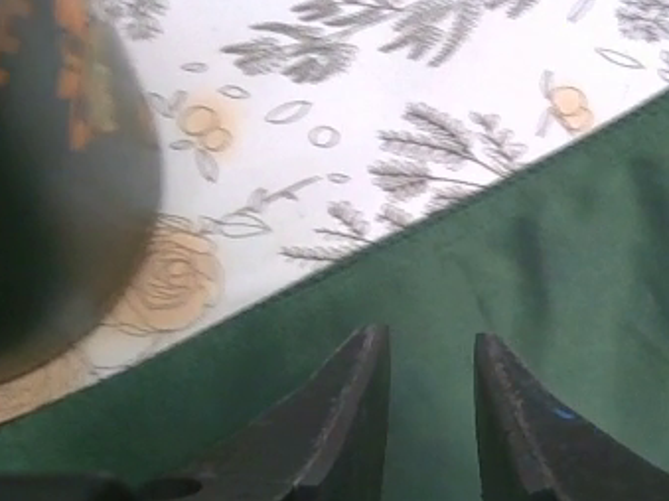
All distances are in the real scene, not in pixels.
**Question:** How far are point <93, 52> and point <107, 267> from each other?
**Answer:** 5.8 cm

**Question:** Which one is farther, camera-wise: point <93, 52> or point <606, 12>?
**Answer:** point <606, 12>

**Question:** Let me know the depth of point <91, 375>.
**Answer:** 19.2 cm

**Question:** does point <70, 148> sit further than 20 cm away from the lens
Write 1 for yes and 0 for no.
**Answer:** 0

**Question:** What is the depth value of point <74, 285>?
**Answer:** 16.3 cm

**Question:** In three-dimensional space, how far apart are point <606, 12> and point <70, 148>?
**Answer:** 16.1 cm

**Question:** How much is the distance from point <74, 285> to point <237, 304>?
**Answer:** 4.5 cm

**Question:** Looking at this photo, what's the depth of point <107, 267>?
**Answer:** 17.4 cm

